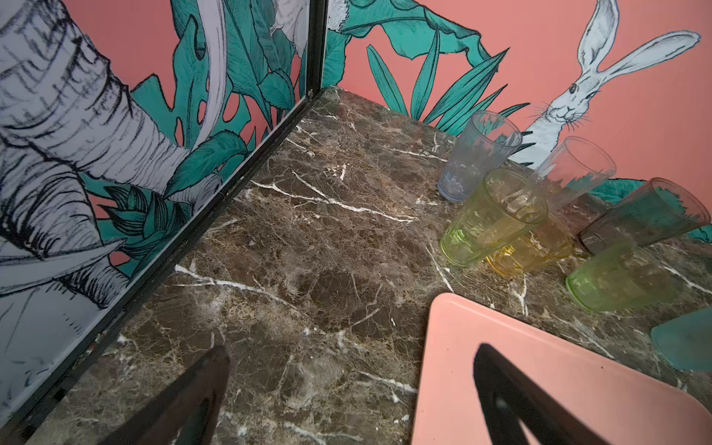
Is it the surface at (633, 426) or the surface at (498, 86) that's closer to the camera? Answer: The surface at (633, 426).
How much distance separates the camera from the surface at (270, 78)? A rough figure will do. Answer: Around 0.47 metres.
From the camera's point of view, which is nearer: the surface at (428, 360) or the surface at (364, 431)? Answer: The surface at (364, 431).
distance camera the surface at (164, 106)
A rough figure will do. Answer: Around 0.29 metres.
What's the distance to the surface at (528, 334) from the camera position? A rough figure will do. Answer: Around 0.36 metres.
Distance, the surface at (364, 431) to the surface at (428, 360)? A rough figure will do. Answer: Around 0.11 metres.
